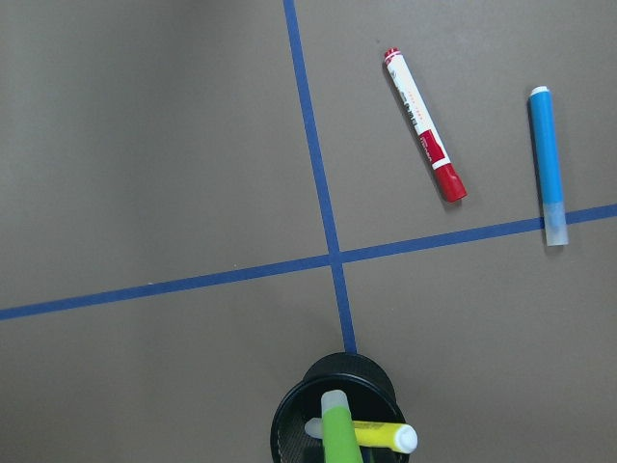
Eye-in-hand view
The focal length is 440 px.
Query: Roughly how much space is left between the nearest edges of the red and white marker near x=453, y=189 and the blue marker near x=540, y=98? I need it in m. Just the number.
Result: 0.061
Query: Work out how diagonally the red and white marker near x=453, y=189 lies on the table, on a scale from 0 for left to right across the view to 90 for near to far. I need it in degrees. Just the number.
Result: 68
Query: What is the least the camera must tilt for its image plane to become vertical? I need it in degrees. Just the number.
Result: 81
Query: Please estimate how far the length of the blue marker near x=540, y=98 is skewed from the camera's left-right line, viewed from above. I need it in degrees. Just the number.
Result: 85
